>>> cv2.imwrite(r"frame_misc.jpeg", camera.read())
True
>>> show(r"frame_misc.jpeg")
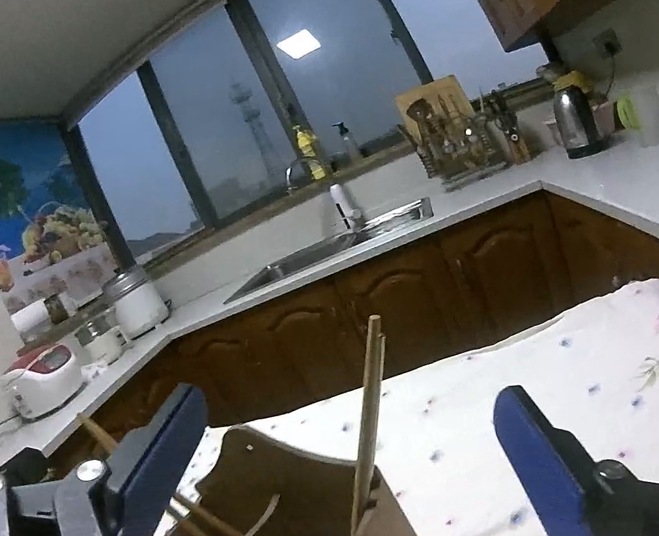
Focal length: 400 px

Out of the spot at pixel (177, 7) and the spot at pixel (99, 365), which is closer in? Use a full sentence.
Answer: Looking at the spot at pixel (177, 7) and the spot at pixel (99, 365), what sits nearer the lens is the spot at pixel (99, 365).
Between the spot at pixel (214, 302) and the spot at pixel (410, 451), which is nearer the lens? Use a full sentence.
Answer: Of the spot at pixel (214, 302) and the spot at pixel (410, 451), the one nearer the lens is the spot at pixel (410, 451).
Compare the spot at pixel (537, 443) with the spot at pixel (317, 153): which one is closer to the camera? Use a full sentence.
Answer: Comparing the spot at pixel (537, 443) with the spot at pixel (317, 153), the nearer to the camera is the spot at pixel (537, 443).
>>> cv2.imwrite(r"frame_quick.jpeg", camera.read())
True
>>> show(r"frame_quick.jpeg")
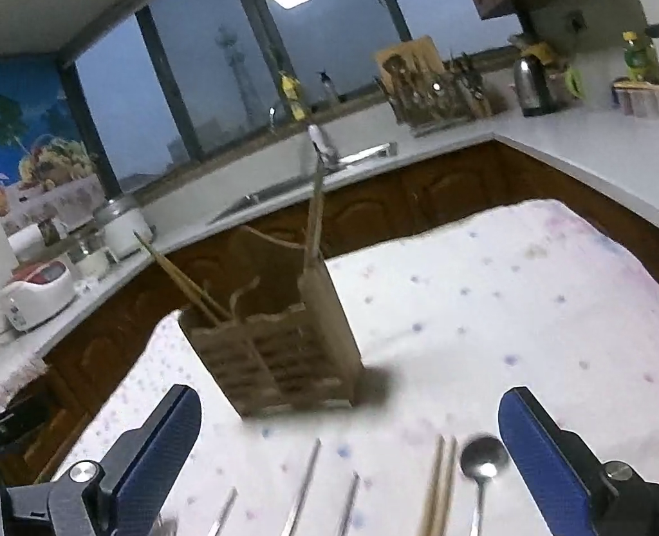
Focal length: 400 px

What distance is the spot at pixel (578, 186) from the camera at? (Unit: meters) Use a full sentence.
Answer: The camera is separated from the spot at pixel (578, 186) by 0.60 metres.
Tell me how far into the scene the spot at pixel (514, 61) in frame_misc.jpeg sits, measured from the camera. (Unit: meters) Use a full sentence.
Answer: Judging by eye, the spot at pixel (514, 61) in frame_misc.jpeg is 1.49 metres from the camera.
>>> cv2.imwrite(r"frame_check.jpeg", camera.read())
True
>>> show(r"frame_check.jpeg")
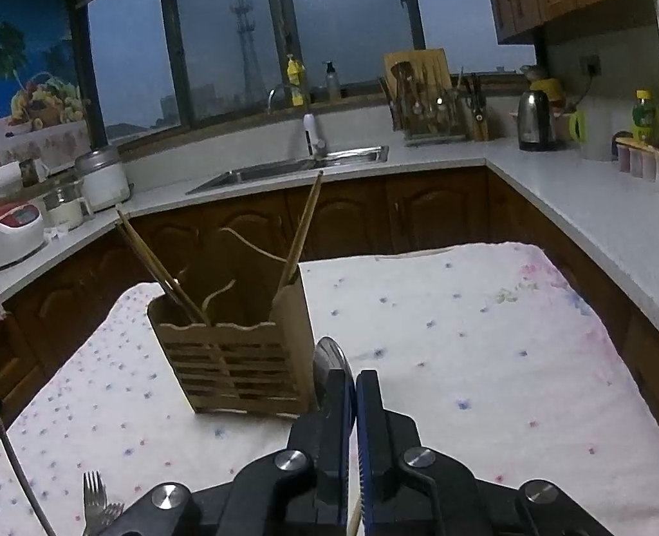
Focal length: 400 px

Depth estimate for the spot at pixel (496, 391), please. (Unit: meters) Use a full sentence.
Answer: Seen from the camera, the spot at pixel (496, 391) lies at a depth of 0.34 metres.
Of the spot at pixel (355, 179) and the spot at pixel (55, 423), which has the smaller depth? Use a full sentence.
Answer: Of the spot at pixel (55, 423) and the spot at pixel (355, 179), the one nearer the lens is the spot at pixel (55, 423).
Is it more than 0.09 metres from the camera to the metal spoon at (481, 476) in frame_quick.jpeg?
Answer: yes
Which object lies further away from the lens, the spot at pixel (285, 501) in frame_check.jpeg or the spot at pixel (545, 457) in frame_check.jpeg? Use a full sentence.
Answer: In terms of distance to the camera, between the spot at pixel (285, 501) in frame_check.jpeg and the spot at pixel (545, 457) in frame_check.jpeg the larger belongs to the spot at pixel (545, 457) in frame_check.jpeg.
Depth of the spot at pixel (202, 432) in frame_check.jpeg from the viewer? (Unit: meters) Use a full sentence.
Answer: The estimated depth of the spot at pixel (202, 432) in frame_check.jpeg from the camera is 0.36 metres.
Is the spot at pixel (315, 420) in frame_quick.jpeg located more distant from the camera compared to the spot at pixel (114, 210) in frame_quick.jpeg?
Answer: no
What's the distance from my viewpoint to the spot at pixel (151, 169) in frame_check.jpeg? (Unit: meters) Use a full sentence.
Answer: The distance from the camera to the spot at pixel (151, 169) in frame_check.jpeg comes out to 1.93 metres.
